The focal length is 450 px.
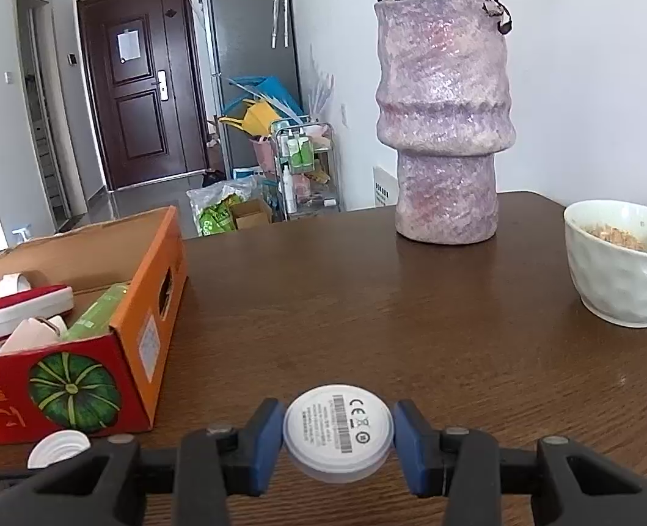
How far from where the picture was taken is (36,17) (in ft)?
9.74

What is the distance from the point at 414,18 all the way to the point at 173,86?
4367 mm

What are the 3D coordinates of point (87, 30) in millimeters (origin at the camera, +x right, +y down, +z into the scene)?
(-2349, -2364, 3676)

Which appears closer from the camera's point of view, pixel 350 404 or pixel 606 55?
pixel 350 404

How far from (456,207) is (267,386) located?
252 millimetres

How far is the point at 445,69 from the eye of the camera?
355 millimetres

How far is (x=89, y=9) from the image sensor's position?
358.4 centimetres

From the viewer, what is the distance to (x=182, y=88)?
414.3 cm

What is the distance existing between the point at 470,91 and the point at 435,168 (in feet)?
0.27

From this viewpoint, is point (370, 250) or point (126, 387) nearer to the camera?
point (126, 387)

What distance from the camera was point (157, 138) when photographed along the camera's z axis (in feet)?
14.06

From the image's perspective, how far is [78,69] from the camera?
147.37 inches

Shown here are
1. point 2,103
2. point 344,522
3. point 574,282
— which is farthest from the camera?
point 2,103

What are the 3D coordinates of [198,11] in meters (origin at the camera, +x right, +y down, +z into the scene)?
(-1.223, -2.483, 3.855)

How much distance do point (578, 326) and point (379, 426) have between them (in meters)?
0.24

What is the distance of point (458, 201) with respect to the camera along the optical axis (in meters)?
0.41

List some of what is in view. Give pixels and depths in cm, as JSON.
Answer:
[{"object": "box", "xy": [1, 399], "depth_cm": 21.1}, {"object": "white bowl", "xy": [633, 262], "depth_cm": 24.1}, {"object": "purple vase", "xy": [444, 124], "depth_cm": 37.5}, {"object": "white round disc", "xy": [337, 433], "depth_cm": 11.9}]

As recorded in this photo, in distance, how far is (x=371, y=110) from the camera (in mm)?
1379
